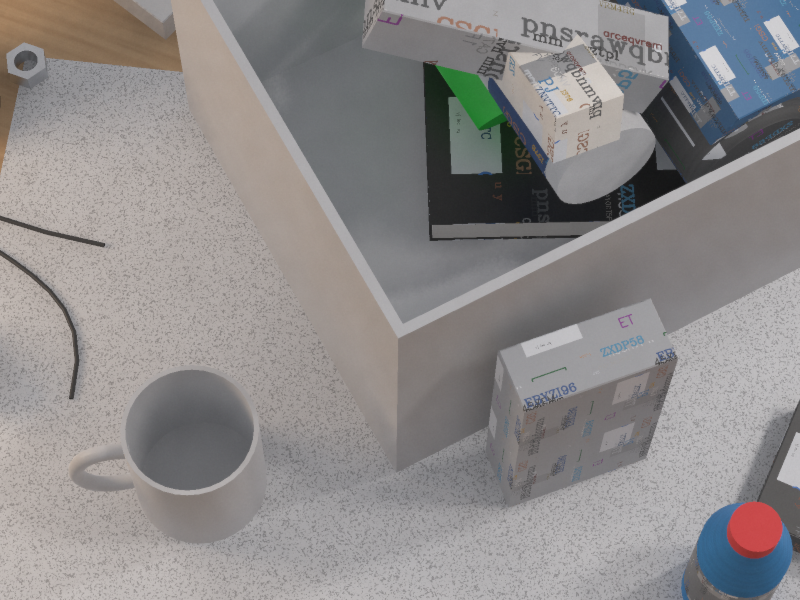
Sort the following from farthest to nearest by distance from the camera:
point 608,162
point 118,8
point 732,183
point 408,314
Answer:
point 118,8 → point 408,314 → point 608,162 → point 732,183

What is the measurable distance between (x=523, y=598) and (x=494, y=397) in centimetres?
14.1

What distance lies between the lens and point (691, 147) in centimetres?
134.2

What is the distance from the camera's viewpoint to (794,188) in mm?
1305

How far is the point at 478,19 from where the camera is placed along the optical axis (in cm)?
126.2

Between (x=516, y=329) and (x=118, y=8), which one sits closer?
(x=516, y=329)

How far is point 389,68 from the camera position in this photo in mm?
1504

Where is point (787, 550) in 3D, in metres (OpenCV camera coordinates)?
(0.226, 0.146, 1.270)

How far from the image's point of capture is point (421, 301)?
56.39 inches

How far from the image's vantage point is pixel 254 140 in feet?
4.321

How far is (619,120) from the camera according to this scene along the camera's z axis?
4.152 feet

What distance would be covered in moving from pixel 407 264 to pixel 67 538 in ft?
0.938

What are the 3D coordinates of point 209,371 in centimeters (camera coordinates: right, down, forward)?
(-11.5, 4.3, 131.3)

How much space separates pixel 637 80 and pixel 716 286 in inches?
6.67

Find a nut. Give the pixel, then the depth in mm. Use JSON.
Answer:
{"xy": [23, 56], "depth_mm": 1502}

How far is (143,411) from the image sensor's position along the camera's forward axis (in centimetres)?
133.2

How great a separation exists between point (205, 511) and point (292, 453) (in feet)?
0.322

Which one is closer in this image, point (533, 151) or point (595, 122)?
point (595, 122)
